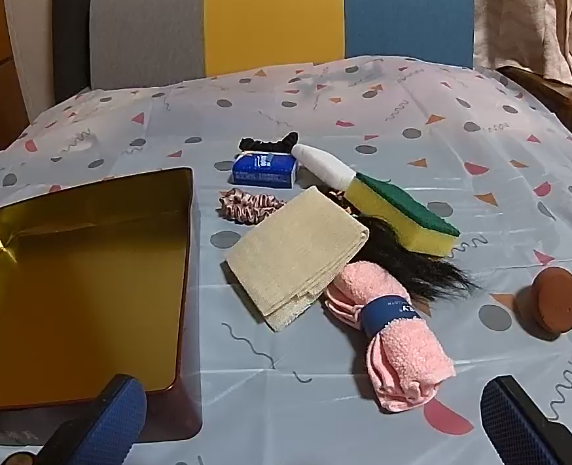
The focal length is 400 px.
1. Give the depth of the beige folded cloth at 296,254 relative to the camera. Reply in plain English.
It's 31.5cm away.
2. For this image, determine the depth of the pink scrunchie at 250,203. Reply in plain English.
Depth: 42.5cm.
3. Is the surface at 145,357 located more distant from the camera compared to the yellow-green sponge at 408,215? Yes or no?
no
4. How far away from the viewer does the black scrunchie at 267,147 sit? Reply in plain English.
About 51.5cm.
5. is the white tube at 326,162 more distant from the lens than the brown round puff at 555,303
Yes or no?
yes
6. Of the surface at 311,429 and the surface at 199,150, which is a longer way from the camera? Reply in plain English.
The surface at 199,150 is deeper.
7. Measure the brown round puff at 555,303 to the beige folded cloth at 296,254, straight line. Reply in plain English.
Around 21.7cm.
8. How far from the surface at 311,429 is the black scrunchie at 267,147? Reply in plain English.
Just about 37.2cm.
